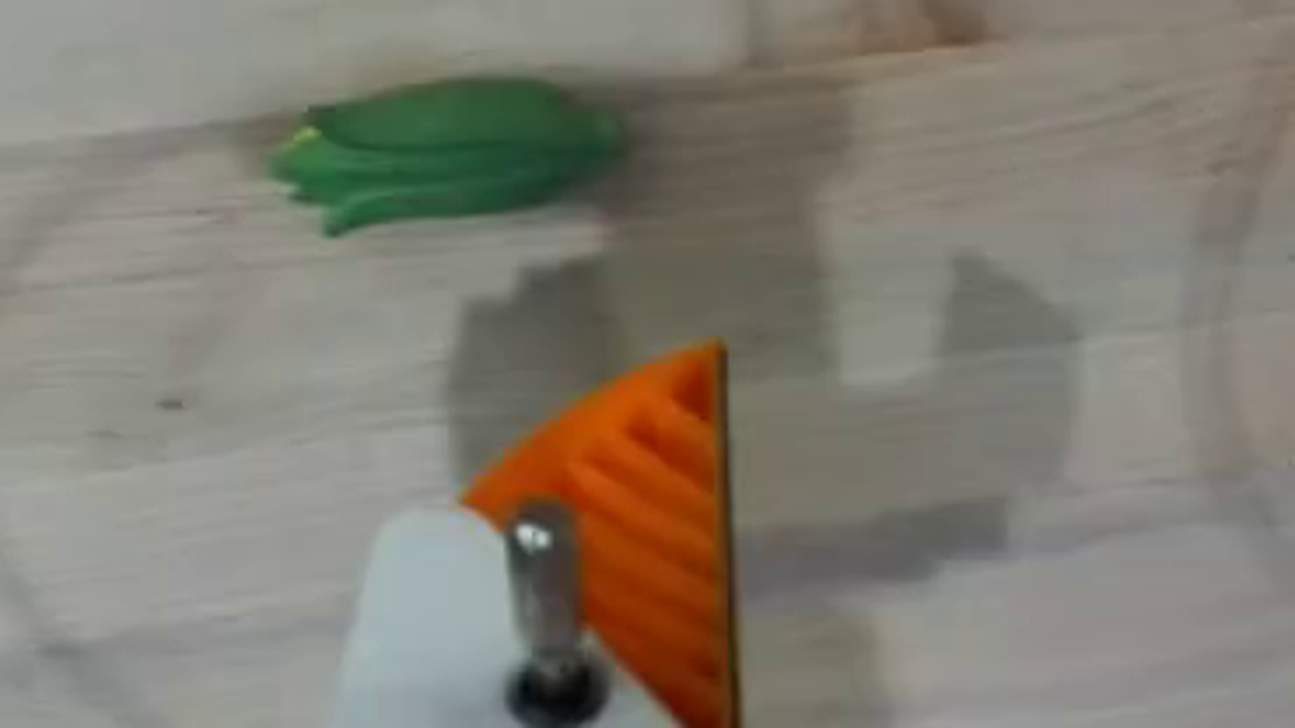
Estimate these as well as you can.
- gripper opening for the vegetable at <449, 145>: 4 centimetres
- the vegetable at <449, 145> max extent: 10 centimetres
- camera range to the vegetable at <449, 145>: 36 centimetres
